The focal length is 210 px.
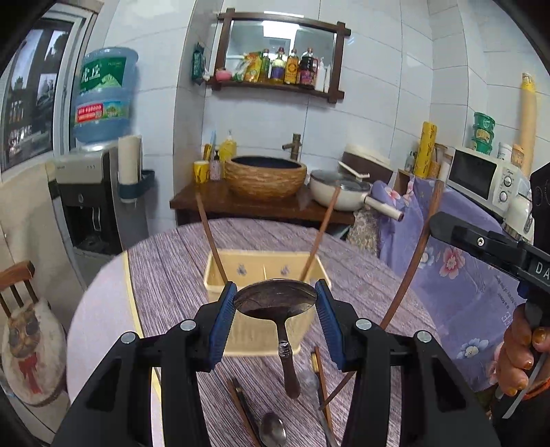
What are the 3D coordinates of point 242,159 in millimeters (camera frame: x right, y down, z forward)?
(-168, -364, 1028)

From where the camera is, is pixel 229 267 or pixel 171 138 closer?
pixel 229 267

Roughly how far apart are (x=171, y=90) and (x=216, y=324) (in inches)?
35.67

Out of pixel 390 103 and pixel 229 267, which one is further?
pixel 390 103

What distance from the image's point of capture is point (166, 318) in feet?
1.035

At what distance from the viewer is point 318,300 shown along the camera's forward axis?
107 mm

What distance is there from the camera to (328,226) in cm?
90.3

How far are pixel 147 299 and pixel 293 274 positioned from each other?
287mm

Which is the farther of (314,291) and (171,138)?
(171,138)

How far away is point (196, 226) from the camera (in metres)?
0.614

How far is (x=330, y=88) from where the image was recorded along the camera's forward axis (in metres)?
0.949

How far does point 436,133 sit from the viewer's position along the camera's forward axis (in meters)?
0.974

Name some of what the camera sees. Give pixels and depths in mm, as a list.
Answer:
- yellow basket (265, 268): 283 mm
- spoon (277, 299): 111 mm
- table (165, 268): 426 mm

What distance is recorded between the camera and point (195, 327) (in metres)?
0.075

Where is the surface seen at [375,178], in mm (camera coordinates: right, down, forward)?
(513, -267, 977)

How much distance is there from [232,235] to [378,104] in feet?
3.859

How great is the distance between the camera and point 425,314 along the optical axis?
0.378m

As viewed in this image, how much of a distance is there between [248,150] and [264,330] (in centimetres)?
108.0
